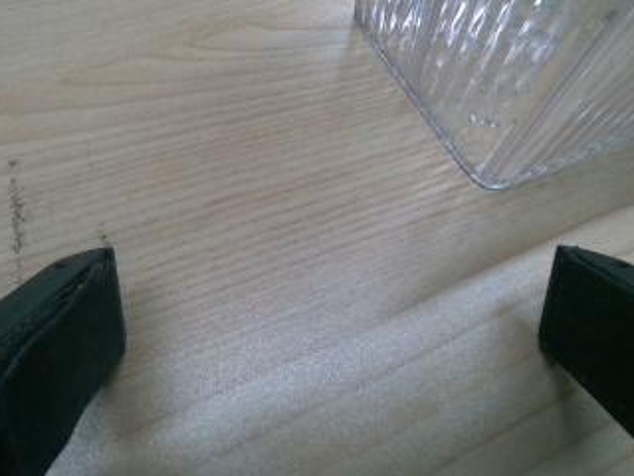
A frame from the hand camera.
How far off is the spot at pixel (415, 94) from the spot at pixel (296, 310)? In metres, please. 0.078
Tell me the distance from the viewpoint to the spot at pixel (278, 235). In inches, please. 4.5
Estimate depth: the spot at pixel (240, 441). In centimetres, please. 9.2
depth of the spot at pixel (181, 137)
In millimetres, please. 126
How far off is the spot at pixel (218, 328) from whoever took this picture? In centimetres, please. 10.3
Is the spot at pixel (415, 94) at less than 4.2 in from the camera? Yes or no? no
